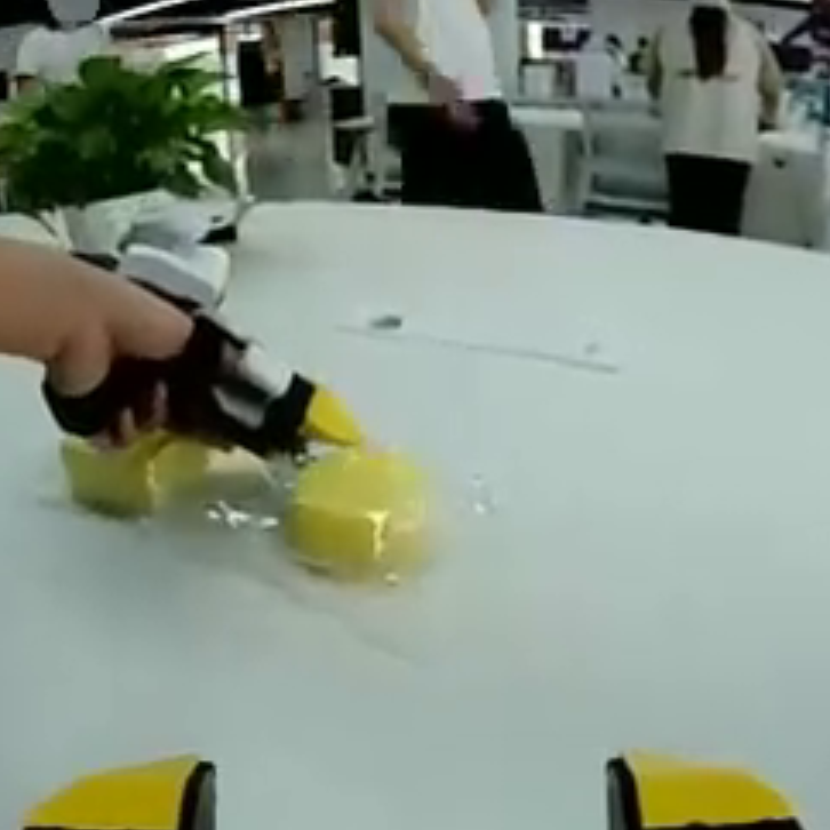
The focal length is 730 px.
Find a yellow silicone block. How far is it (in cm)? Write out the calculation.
Position in the image: (358, 519)
Endpoints: (286, 514), (427, 514)
Span in pixels = 427 - 286 = 141 px
True span ≈ 7.9 cm
Depth = focal length * true span / span in pixels = 730 * 7.9 / 141 = 40.9 cm
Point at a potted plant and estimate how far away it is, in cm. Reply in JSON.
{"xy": [108, 135], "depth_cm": 80.3}
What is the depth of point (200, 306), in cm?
40.5
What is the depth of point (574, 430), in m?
0.525
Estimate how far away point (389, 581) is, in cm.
39.1
